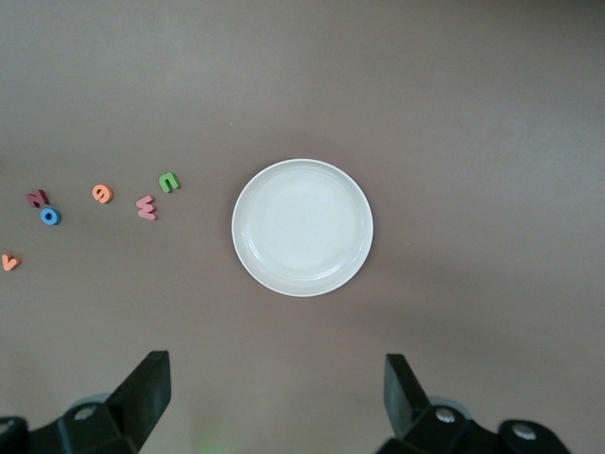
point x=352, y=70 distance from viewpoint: 487 millimetres
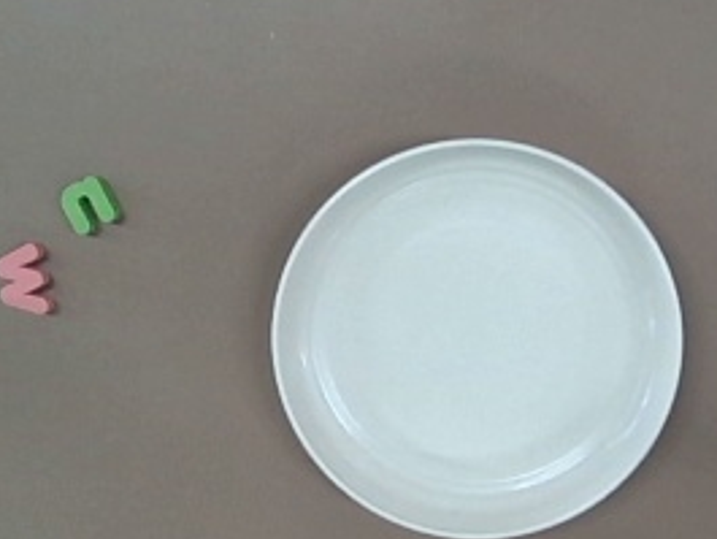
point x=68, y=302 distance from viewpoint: 557 millimetres
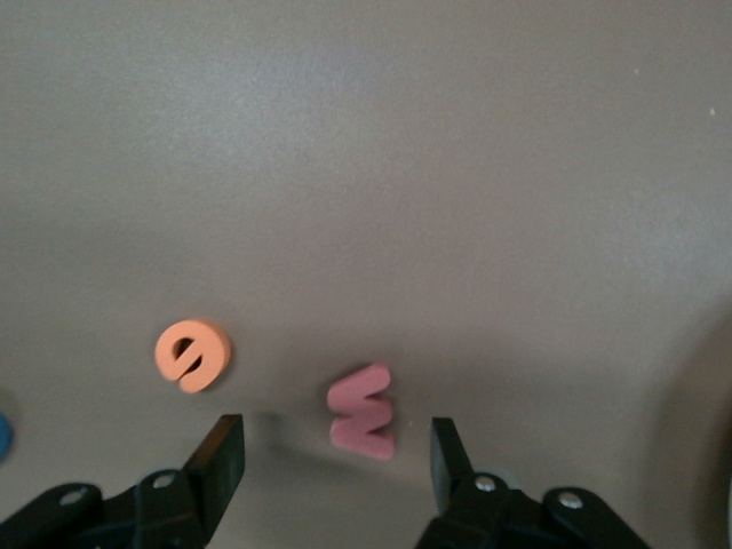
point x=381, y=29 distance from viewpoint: 165 millimetres
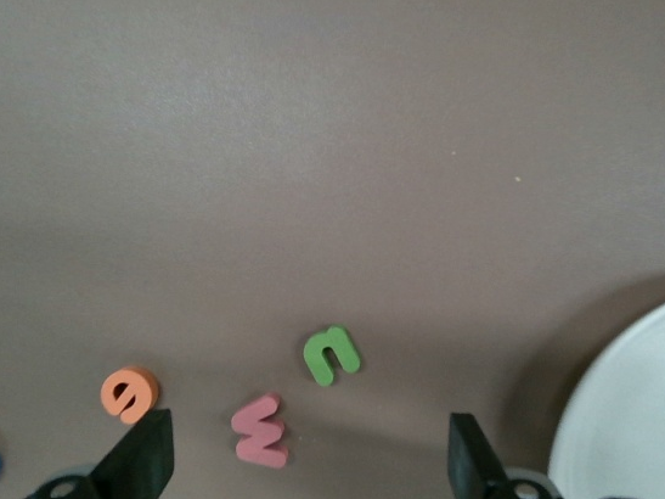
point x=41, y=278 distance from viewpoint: 240 millimetres
